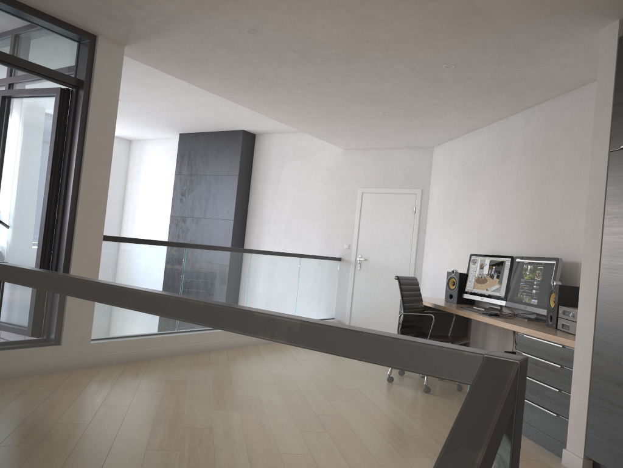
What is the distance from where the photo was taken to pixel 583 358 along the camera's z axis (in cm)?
323

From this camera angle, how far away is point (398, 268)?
7389 millimetres

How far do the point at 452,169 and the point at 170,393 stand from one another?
592 cm

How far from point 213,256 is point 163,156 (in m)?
5.14

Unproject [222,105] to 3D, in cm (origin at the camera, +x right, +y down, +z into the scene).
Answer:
(-121, -175, 736)

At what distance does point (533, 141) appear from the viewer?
501 cm

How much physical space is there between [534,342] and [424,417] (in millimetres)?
3174

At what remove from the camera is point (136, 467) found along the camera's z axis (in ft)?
4.05

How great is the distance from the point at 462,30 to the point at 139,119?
6.41 metres

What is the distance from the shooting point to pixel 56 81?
13.8 ft

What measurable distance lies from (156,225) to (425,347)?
986cm

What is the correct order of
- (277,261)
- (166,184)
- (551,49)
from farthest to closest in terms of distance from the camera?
1. (166,184)
2. (277,261)
3. (551,49)

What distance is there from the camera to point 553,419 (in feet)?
11.3

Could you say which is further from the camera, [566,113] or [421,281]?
[421,281]

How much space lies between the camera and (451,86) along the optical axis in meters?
4.73

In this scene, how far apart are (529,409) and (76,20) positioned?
434cm

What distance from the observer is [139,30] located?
418cm

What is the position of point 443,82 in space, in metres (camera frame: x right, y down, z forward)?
(1.14, -1.30, 4.65)

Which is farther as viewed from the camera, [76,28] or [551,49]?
[76,28]

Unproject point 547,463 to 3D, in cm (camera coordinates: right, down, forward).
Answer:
(144, 139, 328)

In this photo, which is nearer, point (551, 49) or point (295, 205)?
point (551, 49)

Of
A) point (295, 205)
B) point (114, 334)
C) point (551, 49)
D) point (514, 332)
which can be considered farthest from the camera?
point (295, 205)

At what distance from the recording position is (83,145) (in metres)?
4.34
